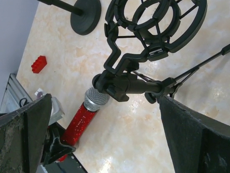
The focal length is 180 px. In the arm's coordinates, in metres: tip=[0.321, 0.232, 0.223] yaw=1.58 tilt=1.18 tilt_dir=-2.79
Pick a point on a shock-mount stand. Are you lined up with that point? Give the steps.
Shock-mount stand: pixel (156, 13)
Spot straight below the gripper: (119, 99)
Gap right in the image ≈ 0.041 m
Gap up in the image ≈ 0.069 m
Image right, in the arm's axes = (cos(yaw), sin(yaw)) = (cos(1.58), sin(1.58)) = (-0.009, 1.000)
Image up, in the arm's axes = (-sin(yaw), cos(yaw)) = (-1.000, -0.009)
Move = gap right · image right + gap up · image up = 0.041 · (-0.009, 1.000) + 0.069 · (-1.000, -0.009) = (-0.069, 0.040) m
Target = tip + move = (0.321, 0.232) + (-0.069, 0.040) = (0.252, 0.272) m
Distance to move = √((-0.069)² + 0.040²) = 0.080 m
Lined up (within 0.02 m)? 0.080 ≥ 0.02, so no
